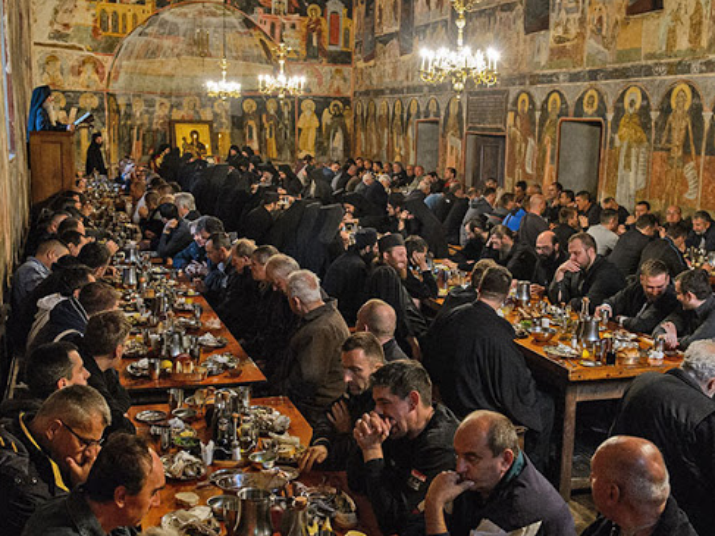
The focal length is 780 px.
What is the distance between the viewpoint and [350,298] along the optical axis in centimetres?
863

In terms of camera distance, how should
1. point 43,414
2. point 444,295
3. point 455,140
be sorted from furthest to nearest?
point 455,140 → point 444,295 → point 43,414

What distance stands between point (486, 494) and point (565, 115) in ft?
43.4

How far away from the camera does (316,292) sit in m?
6.08

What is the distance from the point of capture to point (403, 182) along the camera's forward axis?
21485 millimetres

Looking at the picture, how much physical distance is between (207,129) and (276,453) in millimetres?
23315

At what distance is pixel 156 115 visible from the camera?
26186 millimetres

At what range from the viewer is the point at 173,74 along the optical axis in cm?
2677

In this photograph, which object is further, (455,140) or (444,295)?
(455,140)

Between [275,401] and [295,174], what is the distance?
17.8 metres

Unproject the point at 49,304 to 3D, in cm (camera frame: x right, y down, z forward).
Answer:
(-258, 31, 670)

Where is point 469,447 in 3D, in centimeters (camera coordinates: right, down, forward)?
(46, 74, 321)

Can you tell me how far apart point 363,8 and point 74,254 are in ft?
64.7

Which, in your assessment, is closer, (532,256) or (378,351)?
(378,351)

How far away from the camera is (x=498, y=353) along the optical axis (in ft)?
18.7

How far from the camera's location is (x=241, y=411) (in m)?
4.84

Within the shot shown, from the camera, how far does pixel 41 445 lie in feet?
12.0

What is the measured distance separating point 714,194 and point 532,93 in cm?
566

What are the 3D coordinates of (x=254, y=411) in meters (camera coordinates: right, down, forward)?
(-0.64, 0.90, 4.91)

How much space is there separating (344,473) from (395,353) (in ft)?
4.63

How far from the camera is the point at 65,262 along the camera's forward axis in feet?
24.7

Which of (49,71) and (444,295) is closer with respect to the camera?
(444,295)

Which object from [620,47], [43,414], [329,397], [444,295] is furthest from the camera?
[620,47]
